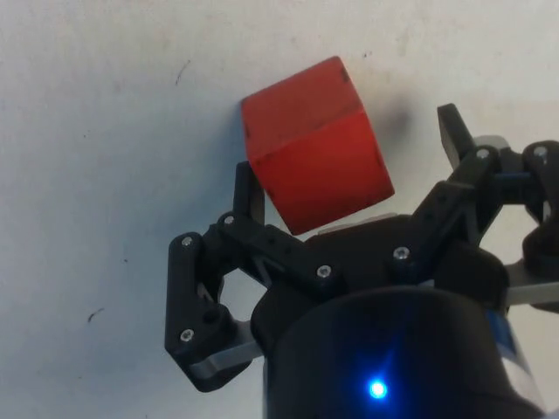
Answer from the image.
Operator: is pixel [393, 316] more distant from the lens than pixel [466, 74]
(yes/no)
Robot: no
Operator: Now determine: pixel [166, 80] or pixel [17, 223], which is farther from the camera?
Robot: pixel [17, 223]
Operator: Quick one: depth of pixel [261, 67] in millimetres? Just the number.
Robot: 238
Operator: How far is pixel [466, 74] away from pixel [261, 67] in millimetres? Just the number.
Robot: 97
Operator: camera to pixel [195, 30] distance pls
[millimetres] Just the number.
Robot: 224
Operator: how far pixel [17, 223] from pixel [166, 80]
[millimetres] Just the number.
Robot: 116
